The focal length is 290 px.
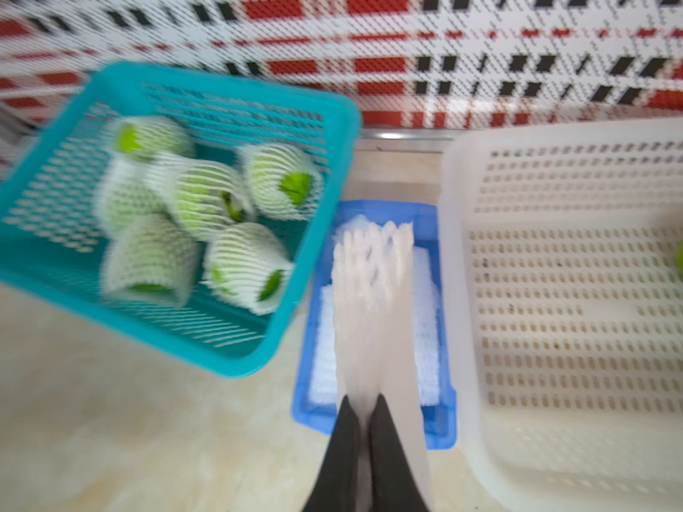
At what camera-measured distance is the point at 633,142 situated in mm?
246

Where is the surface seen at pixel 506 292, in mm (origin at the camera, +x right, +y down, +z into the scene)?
(179, 37, 302)

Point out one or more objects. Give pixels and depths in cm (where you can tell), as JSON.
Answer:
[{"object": "white foam net", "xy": [372, 283]}, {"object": "blue tray", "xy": [445, 425], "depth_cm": 22.2}]

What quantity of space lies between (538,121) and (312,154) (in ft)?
1.063

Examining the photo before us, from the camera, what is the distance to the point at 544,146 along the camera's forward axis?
0.845 feet

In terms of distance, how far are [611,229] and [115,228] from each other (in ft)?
1.833

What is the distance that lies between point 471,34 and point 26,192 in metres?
0.523

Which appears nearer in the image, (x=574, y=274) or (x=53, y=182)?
(x=574, y=274)

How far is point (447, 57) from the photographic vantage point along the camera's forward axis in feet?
1.109

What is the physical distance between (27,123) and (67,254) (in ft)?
1.194

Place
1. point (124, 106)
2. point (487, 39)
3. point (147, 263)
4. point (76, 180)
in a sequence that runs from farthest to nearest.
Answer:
point (124, 106) → point (76, 180) → point (487, 39) → point (147, 263)

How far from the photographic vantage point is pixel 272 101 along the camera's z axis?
320 mm

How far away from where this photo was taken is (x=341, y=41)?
338mm

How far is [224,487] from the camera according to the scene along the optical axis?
28.4 cm

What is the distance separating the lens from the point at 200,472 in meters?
0.292

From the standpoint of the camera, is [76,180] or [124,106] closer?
[76,180]

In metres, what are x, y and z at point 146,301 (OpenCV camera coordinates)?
(-0.189, 0.041, 0.288)

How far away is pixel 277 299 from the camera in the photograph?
25.7 centimetres
